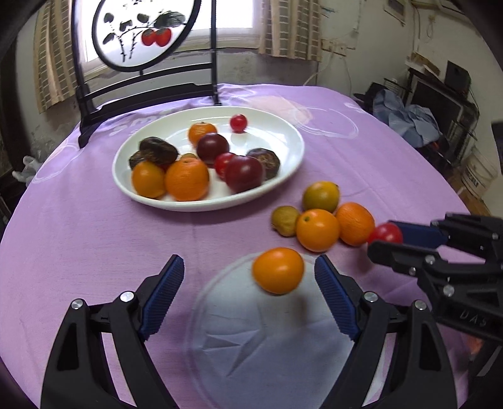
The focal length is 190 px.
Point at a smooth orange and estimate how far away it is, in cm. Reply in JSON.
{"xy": [276, 270], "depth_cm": 12.7}
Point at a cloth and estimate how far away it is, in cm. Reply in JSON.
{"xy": [229, 345], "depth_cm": 11.2}
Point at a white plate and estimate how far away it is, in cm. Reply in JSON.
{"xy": [268, 131], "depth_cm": 29.5}
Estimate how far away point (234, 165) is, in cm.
17.3
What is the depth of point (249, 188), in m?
0.175
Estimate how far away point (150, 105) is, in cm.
37.2
